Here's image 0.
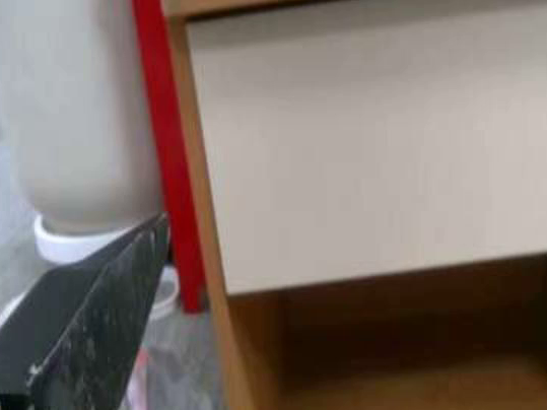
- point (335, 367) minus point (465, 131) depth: 31 cm
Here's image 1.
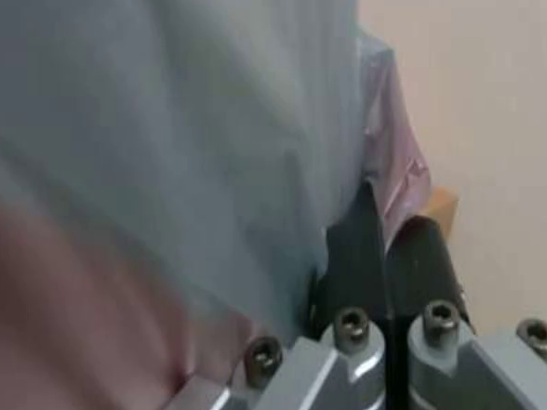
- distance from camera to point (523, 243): 60 cm
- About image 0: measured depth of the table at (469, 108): 31 cm
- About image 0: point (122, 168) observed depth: 98 cm
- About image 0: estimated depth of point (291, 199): 34 cm
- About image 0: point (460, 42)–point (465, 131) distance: 4 cm
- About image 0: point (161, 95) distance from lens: 83 cm
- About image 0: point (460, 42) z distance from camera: 30 cm
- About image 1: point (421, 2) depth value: 64 cm
